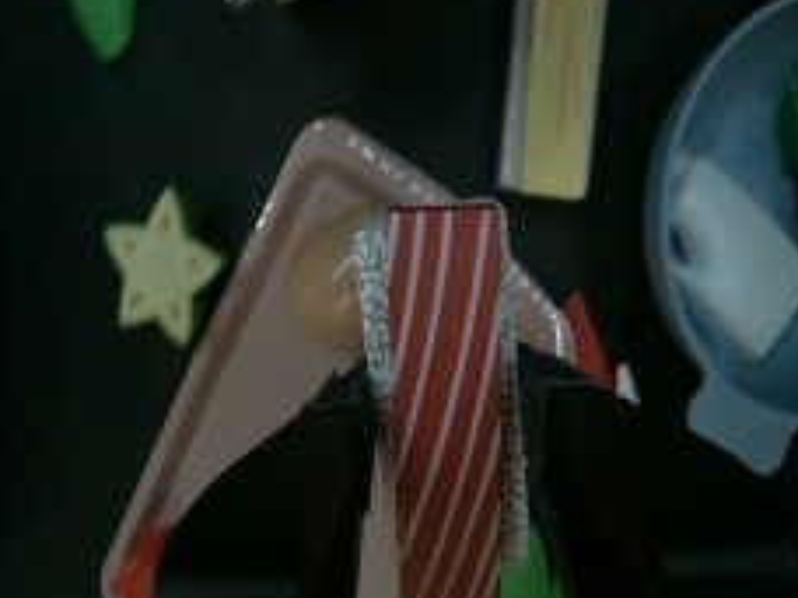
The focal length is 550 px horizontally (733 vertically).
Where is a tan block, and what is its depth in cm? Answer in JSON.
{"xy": [561, 61], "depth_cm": 21.9}
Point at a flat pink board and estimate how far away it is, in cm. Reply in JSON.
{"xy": [257, 393], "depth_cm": 26.9}
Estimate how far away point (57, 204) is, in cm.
27.0
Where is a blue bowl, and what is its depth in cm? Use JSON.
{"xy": [782, 218], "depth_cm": 24.1}
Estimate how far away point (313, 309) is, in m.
0.23
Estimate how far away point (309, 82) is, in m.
0.26
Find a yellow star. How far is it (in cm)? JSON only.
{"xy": [162, 264], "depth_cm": 23.9}
